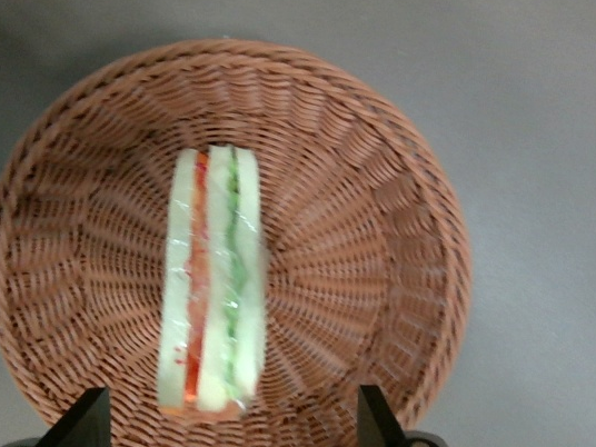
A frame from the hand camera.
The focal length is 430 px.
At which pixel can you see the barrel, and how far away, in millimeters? not in this picture
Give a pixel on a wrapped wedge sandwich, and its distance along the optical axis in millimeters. x=211, y=277, 231 mm
